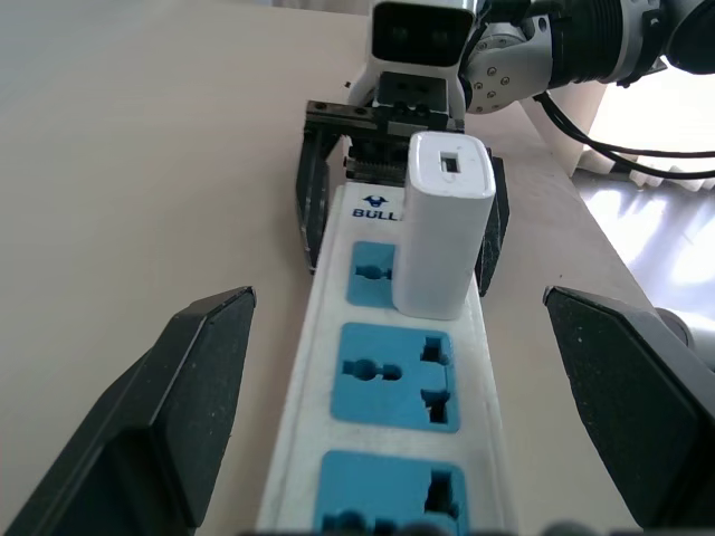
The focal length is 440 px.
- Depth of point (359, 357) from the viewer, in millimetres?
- That's 129 millimetres.
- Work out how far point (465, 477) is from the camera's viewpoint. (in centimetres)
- Around 10.2 centimetres.
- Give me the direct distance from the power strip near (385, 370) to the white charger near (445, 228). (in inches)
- It's about 1.7 inches.
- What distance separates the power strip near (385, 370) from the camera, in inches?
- 5.1 inches, roughly.
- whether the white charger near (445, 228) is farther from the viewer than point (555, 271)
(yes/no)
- No.
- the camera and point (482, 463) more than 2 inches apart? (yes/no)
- Yes.
